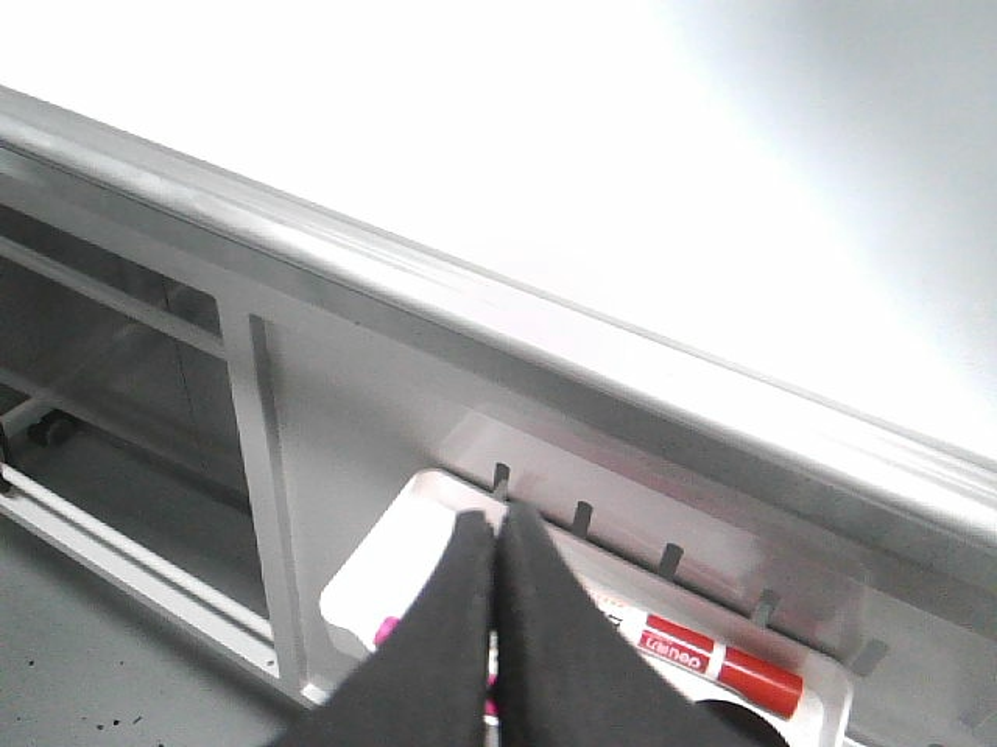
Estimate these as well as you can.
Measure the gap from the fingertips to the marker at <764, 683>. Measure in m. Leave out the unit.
0.225
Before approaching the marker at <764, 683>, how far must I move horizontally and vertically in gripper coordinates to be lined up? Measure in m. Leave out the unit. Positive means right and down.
0.101, 0.151
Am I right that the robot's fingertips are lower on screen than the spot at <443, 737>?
no
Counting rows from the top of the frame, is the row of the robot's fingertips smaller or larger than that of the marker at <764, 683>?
smaller
